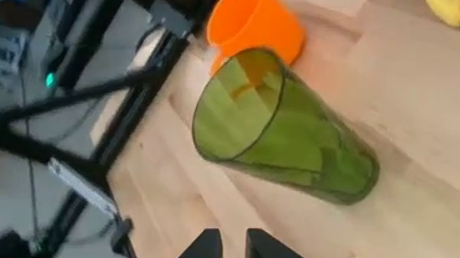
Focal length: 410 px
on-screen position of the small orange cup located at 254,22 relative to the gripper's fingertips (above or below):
above
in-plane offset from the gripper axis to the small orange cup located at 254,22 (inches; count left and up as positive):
-2, 2
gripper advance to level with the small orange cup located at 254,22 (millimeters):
366
